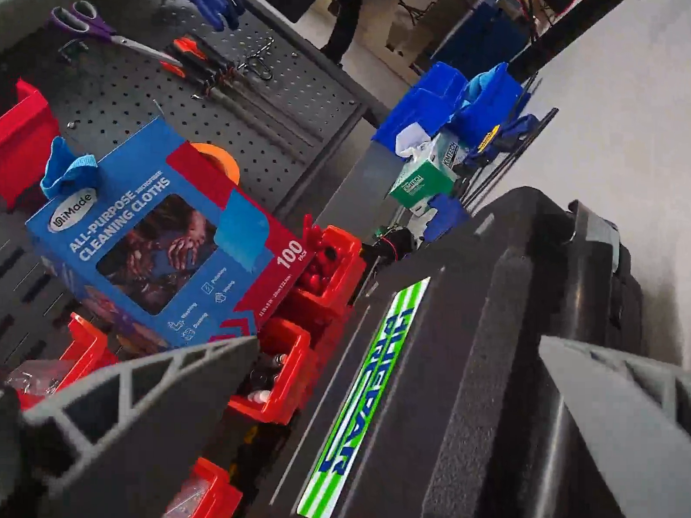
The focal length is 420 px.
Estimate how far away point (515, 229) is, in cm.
22.8
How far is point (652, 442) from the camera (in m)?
0.067
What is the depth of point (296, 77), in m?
0.835
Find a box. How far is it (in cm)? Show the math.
Pixel: (166, 250)
Endpoints: (95, 186), (257, 330)
Size in pixels = sqrt((257 - 95)**2 + (330 - 186)**2) = 217 px
Real size ~ 21.6 cm
Distance = focal length * real size / size in pixels = 420 * 21.6 / 217 = 41.8 cm
